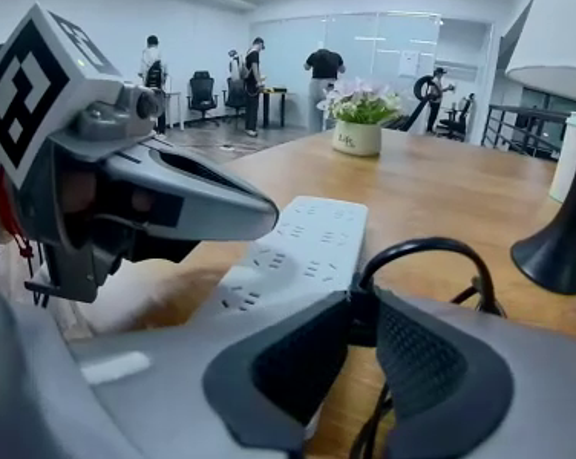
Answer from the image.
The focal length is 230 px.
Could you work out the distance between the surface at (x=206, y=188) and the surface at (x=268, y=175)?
Around 0.30 meters
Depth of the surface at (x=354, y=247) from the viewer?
Around 0.20 meters
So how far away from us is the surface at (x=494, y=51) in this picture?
Around 1.84 meters
